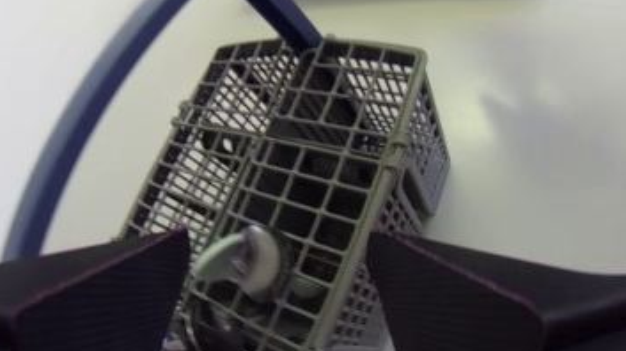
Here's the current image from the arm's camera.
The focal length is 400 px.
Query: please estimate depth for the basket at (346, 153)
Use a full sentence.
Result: The range from the camera to the basket at (346, 153) is 7.2 in.
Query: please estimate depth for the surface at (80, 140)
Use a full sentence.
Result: The range from the camera to the surface at (80, 140) is 4.6 in.
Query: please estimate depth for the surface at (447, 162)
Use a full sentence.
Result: The range from the camera to the surface at (447, 162) is 10.7 in.
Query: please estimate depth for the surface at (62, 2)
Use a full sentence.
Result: The range from the camera to the surface at (62, 2) is 20.6 in.
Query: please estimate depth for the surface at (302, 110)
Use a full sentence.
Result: The range from the camera to the surface at (302, 110) is 8.2 in.
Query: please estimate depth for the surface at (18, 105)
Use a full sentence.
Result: The range from the camera to the surface at (18, 105) is 19.4 in.
